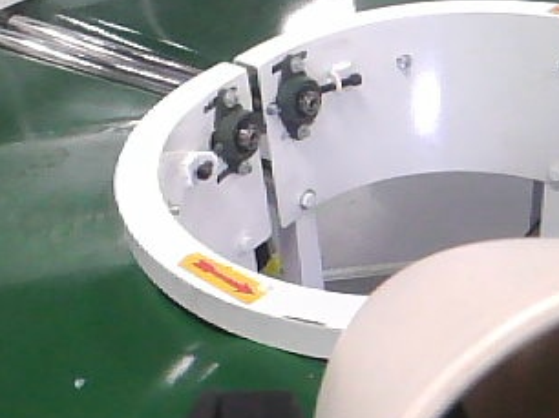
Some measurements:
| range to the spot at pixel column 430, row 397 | 90 millimeters |
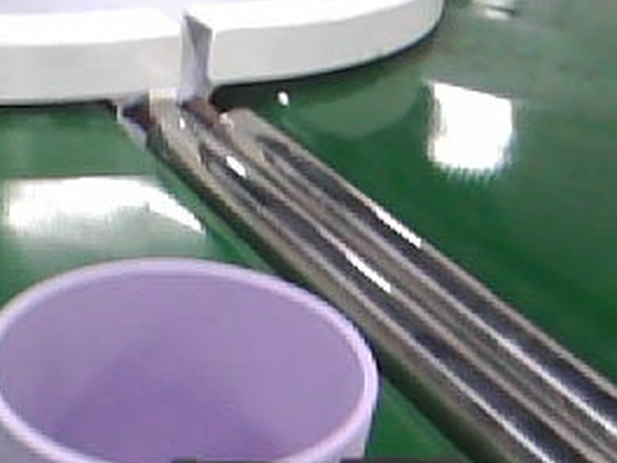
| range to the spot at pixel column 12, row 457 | 202 millimeters |
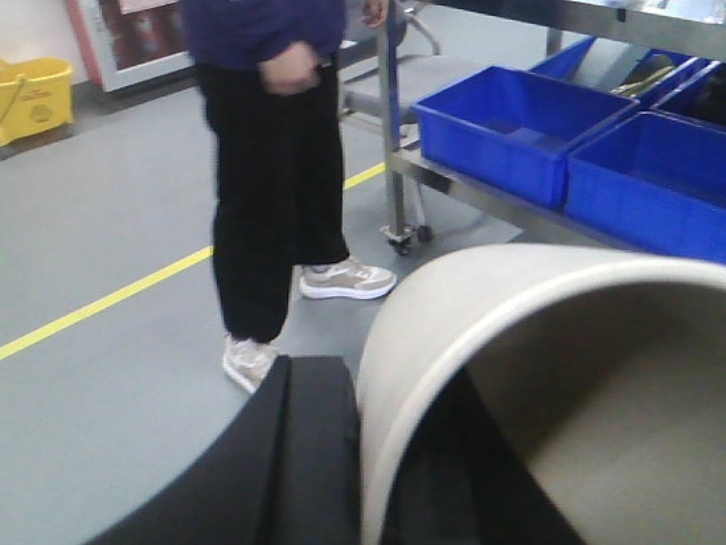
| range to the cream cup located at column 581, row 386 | 157 millimeters |
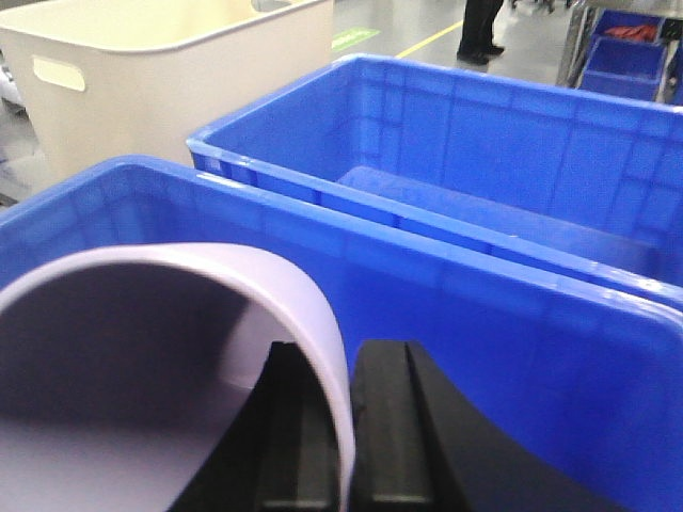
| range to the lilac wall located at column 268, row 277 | 108 millimeters |
